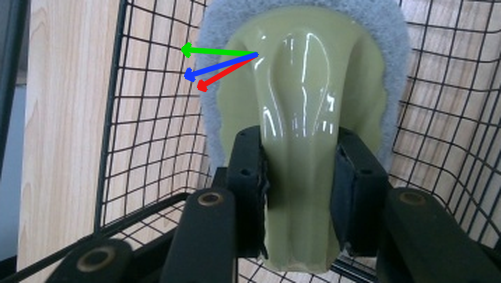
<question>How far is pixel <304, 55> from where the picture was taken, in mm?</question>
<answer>86 mm.</answer>
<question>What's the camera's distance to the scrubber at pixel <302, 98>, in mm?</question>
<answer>87 mm.</answer>
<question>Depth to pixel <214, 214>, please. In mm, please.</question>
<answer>68 mm.</answer>
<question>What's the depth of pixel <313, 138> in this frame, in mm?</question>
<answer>87 mm.</answer>
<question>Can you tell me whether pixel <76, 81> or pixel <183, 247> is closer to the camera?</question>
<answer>Pixel <183, 247>.</answer>
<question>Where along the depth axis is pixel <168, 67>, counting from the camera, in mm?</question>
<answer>216 mm.</answer>
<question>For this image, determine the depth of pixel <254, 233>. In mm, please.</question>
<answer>79 mm.</answer>
